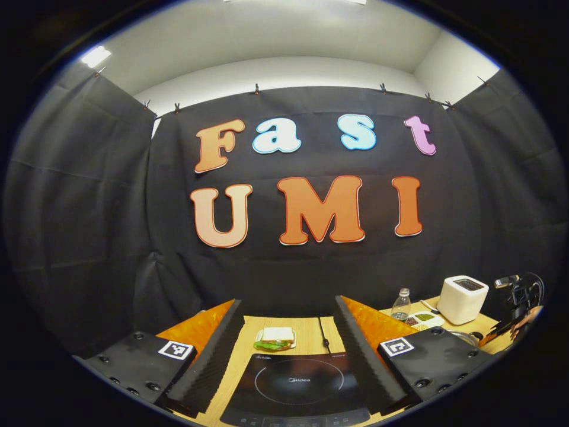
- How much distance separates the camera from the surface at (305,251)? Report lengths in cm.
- 78.0 centimetres.
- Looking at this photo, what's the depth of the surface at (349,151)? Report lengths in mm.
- 786 millimetres.
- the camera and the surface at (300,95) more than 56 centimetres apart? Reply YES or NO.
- YES.
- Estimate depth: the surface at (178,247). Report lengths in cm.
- 86.6 centimetres.
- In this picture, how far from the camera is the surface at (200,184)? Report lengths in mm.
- 878 millimetres.
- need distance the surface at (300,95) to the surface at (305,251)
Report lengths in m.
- 0.944 metres.
